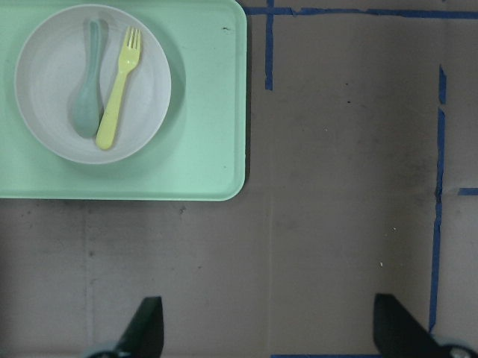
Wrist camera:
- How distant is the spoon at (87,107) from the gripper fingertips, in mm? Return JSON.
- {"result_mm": 390}
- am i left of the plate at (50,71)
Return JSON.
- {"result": false}
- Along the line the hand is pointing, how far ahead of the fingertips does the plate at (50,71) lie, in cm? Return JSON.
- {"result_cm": 31.1}
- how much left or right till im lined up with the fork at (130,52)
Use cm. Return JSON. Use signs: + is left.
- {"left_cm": 15.5}
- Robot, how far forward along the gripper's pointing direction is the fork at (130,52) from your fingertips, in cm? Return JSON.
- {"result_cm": 30.8}
